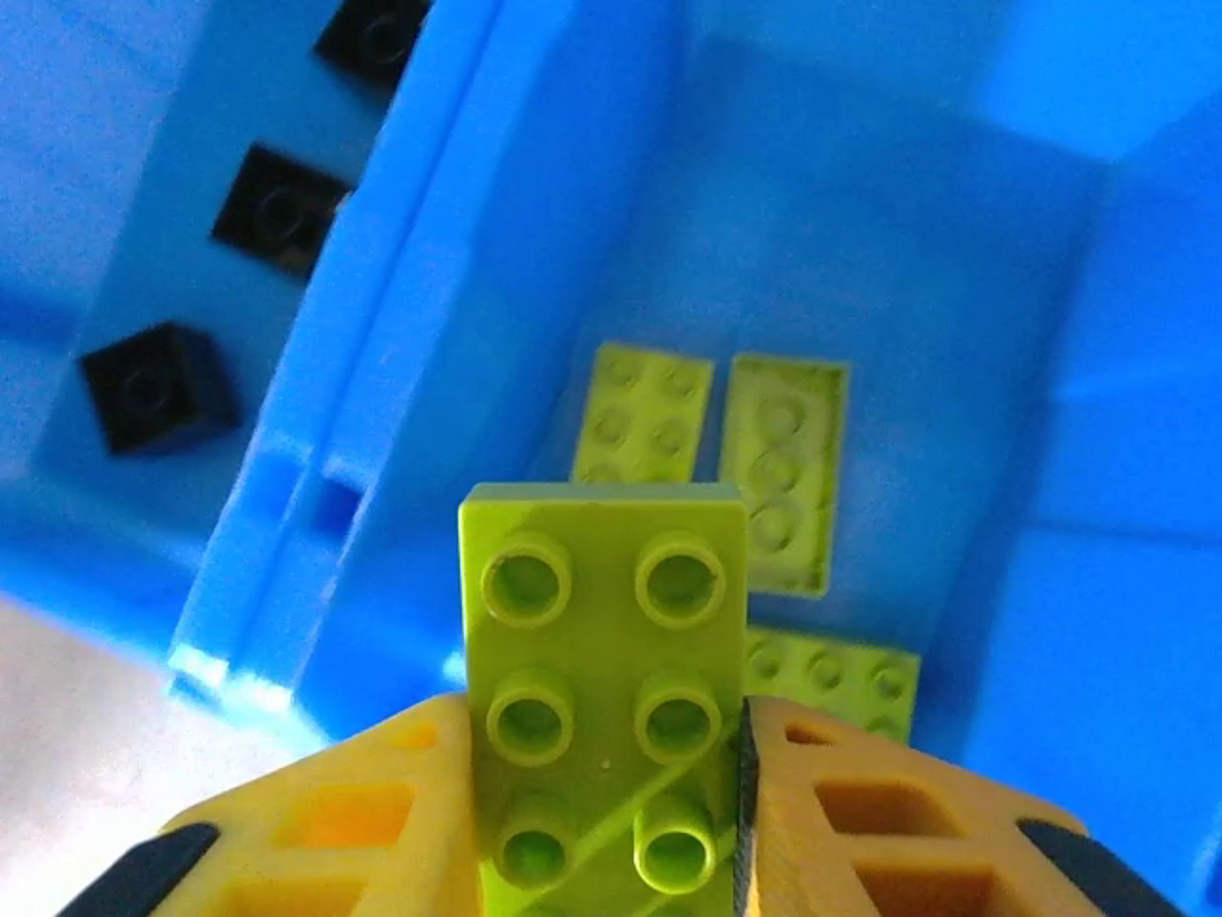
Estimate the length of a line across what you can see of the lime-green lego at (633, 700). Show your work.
Physical span ≈ 3.0 cm
Edge pixels: (468, 700), (741, 700)
Apparent span = 741 - 468 = 273 px
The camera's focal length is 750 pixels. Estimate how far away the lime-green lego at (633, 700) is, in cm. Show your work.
Depth = focal length × physical span / apparent span = 750 × 3.0 / 273 = 8.2 cm
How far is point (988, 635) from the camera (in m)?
0.182
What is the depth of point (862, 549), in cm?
21.4
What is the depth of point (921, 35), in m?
0.193
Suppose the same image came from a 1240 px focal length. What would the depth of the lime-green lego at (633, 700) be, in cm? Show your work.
Depth = focal length × physical span / apparent span = 1240 × 3.0 / 273 = 13.6 cm
